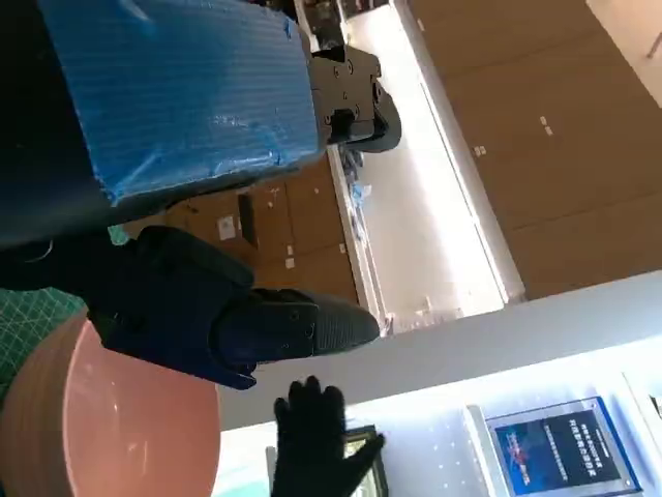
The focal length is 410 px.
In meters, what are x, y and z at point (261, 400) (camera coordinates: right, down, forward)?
(-0.172, 0.373, 1.014)

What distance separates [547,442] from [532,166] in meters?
1.390

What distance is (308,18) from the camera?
9.092 feet

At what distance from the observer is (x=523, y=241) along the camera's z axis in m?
1.841

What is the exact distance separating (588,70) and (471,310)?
1424 mm

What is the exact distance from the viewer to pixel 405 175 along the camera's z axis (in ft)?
7.500

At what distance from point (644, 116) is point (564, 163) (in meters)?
0.467

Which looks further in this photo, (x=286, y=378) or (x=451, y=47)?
(x=451, y=47)

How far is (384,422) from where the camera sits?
1.142 m

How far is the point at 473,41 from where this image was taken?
234.6 centimetres

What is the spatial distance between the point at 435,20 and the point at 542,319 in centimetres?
216.9

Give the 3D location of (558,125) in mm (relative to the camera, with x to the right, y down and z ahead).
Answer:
(1152, -631, 2029)

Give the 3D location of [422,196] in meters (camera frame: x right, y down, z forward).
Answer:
(0.507, -0.299, 2.217)

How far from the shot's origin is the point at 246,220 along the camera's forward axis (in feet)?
6.069

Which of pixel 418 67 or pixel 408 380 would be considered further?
pixel 418 67

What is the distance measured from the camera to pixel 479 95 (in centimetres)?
219.8

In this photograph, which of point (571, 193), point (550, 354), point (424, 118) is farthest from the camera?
point (424, 118)

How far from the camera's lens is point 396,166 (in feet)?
7.619

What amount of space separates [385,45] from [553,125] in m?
1.228

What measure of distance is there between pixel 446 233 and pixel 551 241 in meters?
0.493

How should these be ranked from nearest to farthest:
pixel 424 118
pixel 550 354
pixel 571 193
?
pixel 550 354 < pixel 571 193 < pixel 424 118

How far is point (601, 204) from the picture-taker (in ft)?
6.006

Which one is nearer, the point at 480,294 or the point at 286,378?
the point at 286,378
